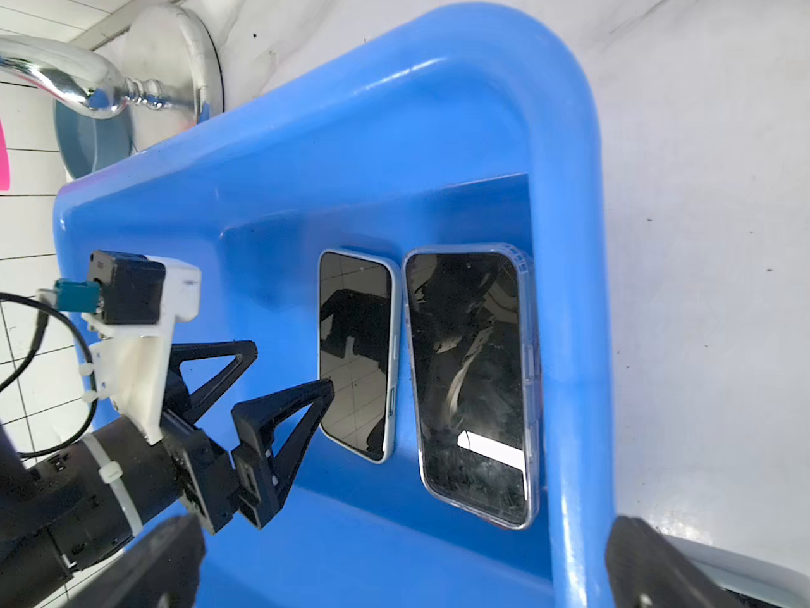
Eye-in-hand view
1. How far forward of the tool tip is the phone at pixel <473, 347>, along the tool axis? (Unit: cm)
14.2
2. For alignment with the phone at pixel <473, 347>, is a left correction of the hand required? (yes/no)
No.
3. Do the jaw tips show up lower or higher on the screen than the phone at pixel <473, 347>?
Lower.
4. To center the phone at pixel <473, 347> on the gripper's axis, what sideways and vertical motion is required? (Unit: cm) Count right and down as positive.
[3.6, 4.2]
